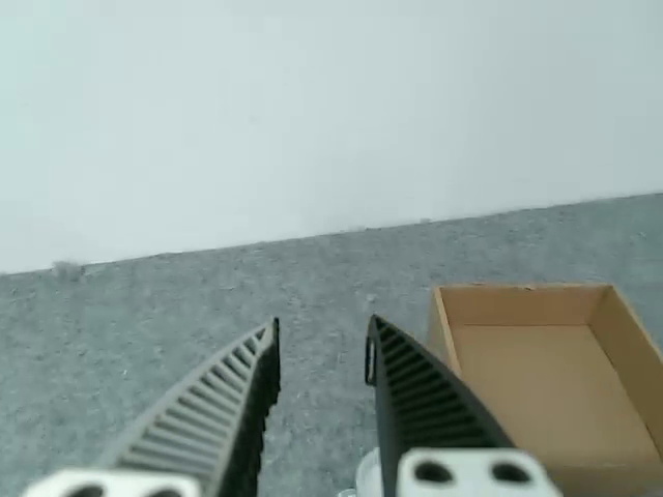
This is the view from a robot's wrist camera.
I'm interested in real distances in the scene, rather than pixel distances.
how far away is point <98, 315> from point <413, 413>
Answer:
15.7 in.
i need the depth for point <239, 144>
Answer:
18.0 in.
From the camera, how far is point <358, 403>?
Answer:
13.9 in.
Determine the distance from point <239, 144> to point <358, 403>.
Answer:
10.5 in.
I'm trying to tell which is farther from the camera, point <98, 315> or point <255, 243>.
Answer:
Point <255, 243>.
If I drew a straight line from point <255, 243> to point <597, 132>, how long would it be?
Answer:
15.9 in.
